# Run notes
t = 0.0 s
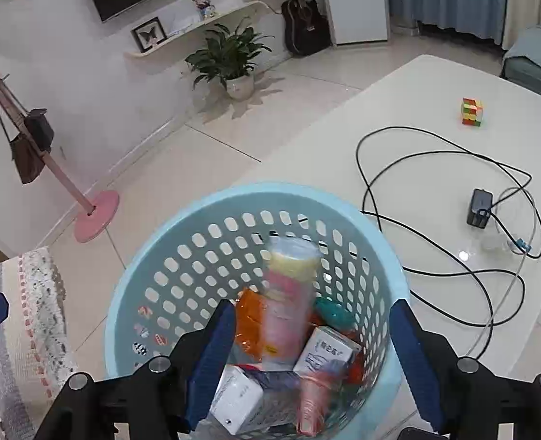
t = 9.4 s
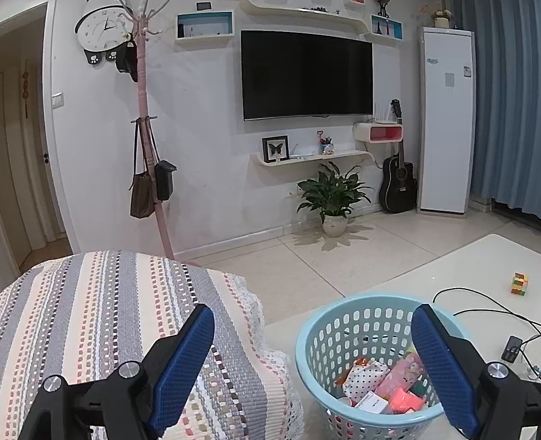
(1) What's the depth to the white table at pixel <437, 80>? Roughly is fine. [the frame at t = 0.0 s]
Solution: ~31 inches
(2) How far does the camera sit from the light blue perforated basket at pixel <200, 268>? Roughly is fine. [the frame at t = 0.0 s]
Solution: ~13 inches
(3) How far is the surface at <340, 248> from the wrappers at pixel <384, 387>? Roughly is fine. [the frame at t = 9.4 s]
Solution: ~64 inches
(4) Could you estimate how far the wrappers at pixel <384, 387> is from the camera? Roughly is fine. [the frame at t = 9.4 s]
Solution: ~17 inches
